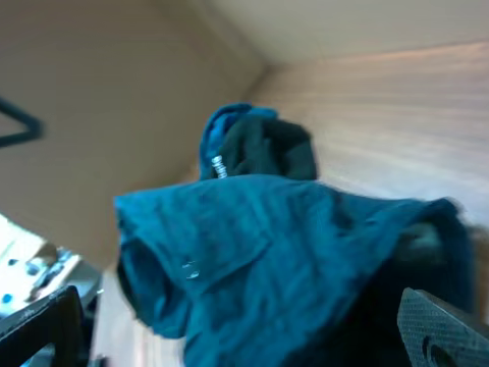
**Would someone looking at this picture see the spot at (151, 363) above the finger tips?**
no

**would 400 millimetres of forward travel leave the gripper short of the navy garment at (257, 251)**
no

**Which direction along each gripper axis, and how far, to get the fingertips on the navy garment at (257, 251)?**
right by 6 millimetres, down by 98 millimetres, forward by 159 millimetres

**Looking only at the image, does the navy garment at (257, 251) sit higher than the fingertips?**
yes

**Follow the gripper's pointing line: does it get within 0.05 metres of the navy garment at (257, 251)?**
no

